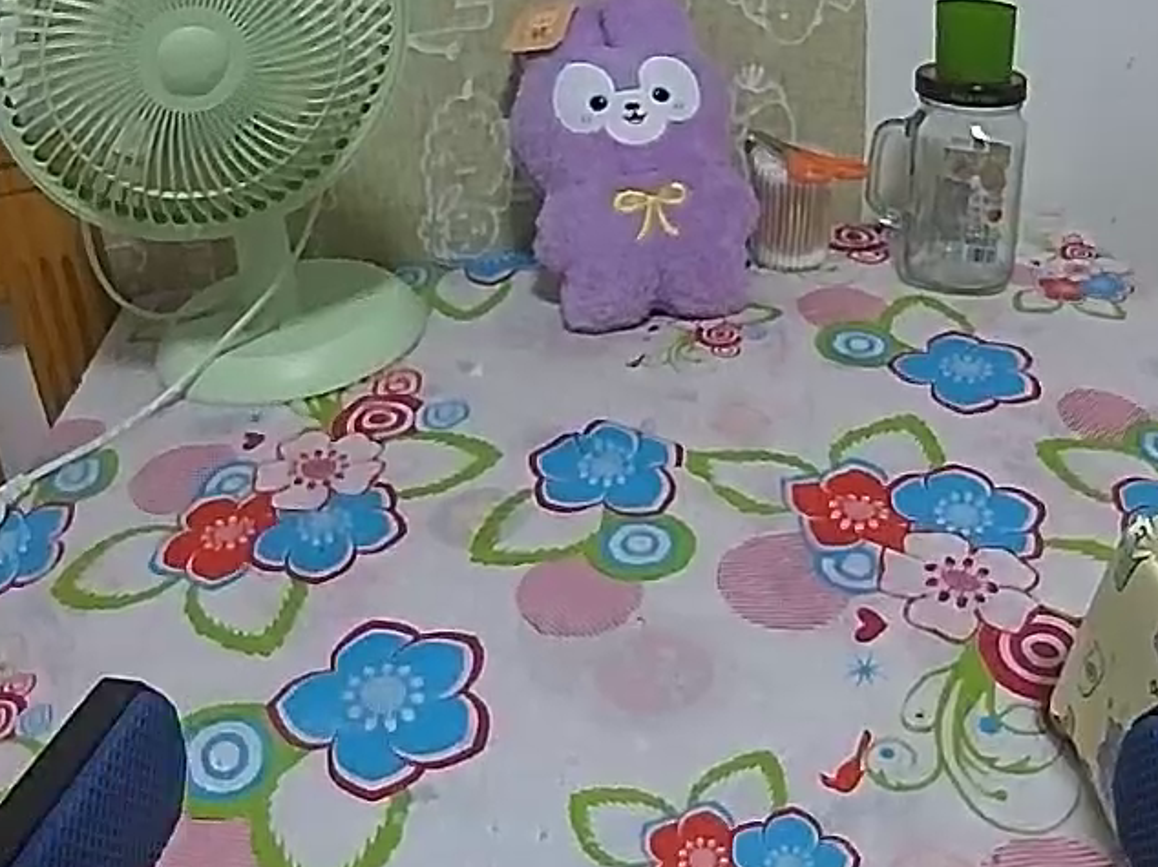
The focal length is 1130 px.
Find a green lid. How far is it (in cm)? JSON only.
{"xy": [970, 30], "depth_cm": 65.6}
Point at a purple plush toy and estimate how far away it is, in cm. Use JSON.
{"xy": [625, 112], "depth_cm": 68.5}
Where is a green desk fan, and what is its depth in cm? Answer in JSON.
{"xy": [198, 13], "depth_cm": 48.6}
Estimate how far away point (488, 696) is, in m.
0.42
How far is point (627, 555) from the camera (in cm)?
49.6
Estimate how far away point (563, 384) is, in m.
0.64
